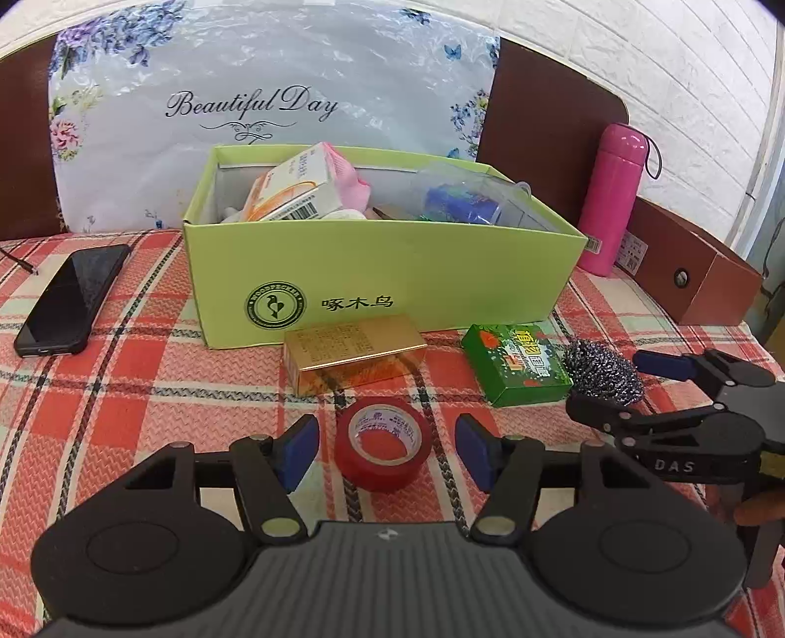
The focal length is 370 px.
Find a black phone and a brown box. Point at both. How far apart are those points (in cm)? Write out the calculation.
Black phone: pixel (88, 273), depth ~ 23.2 cm
Brown box: pixel (342, 355), depth ~ 19.8 cm
Difference across the image ~ 24.0 cm
Depth difference = 23.2 - 19.8 = 3.4 cm
Total distance = sqrt(difference across the image**2 + depth difference**2) = sqrt(24.0**2 + 3.4**2) = 24.2 cm
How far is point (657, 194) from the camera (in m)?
0.444
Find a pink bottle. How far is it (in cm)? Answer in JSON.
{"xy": [622, 156], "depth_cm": 32.4}
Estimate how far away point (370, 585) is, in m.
0.046
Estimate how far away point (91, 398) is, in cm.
16.2
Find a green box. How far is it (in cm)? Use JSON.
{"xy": [516, 364], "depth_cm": 22.9}
